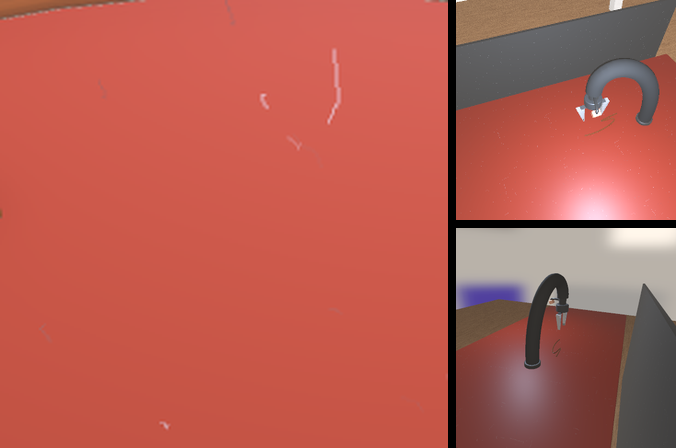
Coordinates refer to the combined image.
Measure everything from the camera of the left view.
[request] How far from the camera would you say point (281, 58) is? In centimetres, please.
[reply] Estimated at 27.2 centimetres.
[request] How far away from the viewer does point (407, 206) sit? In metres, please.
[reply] Looks like 0.281 metres.
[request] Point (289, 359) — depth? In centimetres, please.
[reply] Roughly 30.3 centimetres from the viewpoint.
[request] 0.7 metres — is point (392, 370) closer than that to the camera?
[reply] yep
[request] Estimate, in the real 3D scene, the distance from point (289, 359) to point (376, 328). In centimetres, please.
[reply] About 2.6 centimetres, straight-line.
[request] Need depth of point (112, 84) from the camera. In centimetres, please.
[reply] Approximately 28.1 centimetres.
